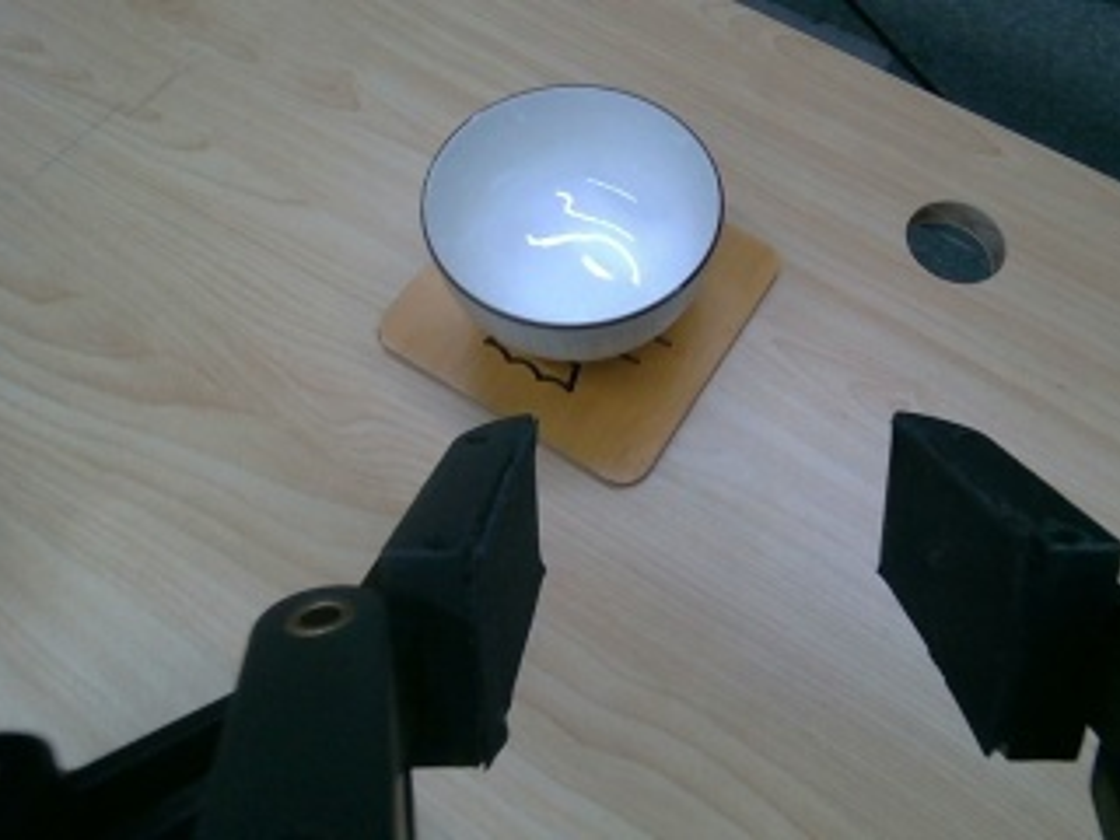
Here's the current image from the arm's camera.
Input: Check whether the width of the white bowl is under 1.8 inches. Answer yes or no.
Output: no
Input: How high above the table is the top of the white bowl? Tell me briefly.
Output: The top of the white bowl is 2.8 inches above the table.
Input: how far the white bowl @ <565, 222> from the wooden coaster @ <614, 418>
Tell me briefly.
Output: The distance from the white bowl @ <565, 222> to the wooden coaster @ <614, 418> is 3.3 inches.
